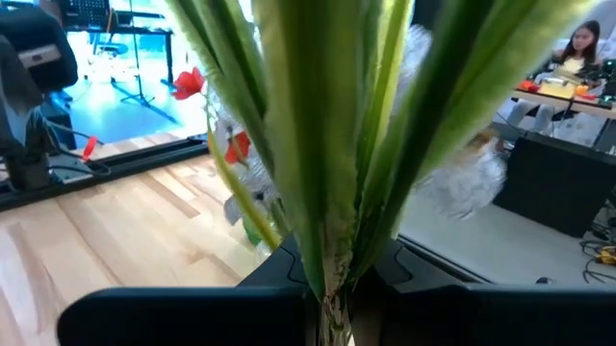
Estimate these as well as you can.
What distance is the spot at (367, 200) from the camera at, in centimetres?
Close to 7 centimetres.
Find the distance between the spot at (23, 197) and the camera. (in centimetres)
It's 52 centimetres away.
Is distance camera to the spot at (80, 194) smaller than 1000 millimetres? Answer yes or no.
Yes.
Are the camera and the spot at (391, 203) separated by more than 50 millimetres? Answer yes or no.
Yes.
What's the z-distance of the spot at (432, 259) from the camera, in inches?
20 inches or so.
